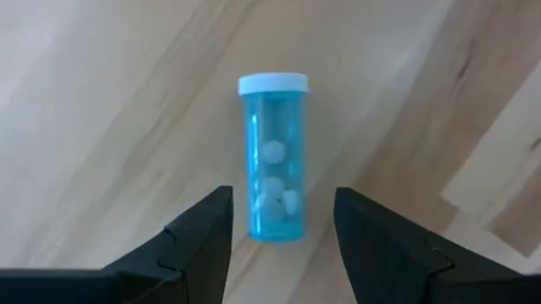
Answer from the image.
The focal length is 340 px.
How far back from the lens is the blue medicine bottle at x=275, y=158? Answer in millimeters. 130 millimeters.
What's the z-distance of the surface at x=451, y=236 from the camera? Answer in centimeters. 15 centimeters.
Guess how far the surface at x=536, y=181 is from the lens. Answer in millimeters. 147 millimeters.
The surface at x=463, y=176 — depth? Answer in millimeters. 148 millimeters.
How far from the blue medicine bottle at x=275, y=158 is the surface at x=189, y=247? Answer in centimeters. 7 centimeters.
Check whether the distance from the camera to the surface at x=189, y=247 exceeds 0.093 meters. Nope.
